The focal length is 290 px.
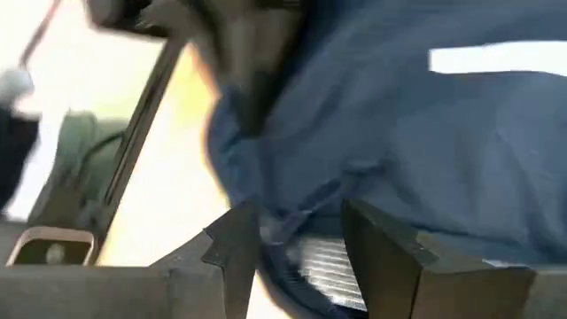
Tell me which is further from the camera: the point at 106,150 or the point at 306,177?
the point at 106,150

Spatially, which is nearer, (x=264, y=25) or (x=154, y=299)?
(x=154, y=299)

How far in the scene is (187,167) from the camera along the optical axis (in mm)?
205

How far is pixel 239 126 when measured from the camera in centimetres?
15.0

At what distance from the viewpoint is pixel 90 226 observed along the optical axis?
0.189 m

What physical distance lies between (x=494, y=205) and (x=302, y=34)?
136mm

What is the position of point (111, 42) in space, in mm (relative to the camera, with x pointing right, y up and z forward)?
(-157, 108, 261)

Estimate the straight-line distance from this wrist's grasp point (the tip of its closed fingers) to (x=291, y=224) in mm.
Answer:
43

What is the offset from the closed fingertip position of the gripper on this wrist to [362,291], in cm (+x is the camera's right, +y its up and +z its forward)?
(1.4, -2.1, -2.2)

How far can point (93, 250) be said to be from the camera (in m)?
0.190

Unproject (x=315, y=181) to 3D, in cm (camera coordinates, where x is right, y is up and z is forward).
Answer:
(1.8, -1.2, 16.0)

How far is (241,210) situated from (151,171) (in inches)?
5.82

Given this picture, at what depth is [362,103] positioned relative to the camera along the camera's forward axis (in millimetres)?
170

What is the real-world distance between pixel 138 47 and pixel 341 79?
18.9 cm

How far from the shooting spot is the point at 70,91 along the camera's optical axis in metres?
0.251

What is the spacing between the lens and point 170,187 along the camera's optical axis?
203 mm

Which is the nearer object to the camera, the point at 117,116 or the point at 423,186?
the point at 423,186

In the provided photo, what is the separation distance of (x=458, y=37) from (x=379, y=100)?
0.062 metres

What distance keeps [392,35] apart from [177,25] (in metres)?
0.124

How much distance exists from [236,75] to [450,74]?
4.93 inches

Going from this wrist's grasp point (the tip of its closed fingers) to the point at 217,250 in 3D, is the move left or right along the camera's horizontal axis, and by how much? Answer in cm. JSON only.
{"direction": "left", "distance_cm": 2.5}

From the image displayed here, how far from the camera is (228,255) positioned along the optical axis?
0.062 metres

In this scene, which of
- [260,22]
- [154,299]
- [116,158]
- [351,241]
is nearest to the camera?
[154,299]

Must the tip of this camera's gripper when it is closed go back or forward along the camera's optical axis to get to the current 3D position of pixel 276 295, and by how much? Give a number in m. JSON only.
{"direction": "forward", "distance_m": 0.028}

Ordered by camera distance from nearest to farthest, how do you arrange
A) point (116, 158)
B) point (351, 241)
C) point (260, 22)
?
point (351, 241), point (260, 22), point (116, 158)

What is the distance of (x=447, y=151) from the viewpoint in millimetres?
156

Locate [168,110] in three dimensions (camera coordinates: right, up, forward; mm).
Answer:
(-89, 39, 225)
